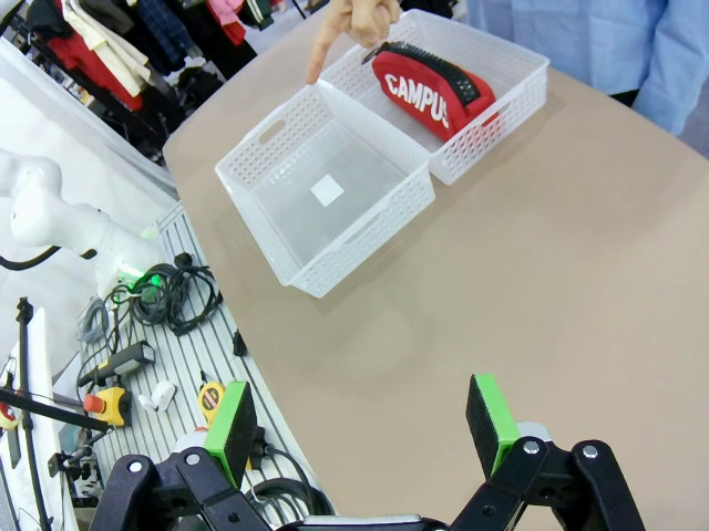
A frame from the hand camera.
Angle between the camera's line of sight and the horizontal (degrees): 53°
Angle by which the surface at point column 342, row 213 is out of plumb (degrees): 89°
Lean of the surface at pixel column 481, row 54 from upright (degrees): 12°
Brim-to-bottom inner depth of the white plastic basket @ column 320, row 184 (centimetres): 7.3 centimeters
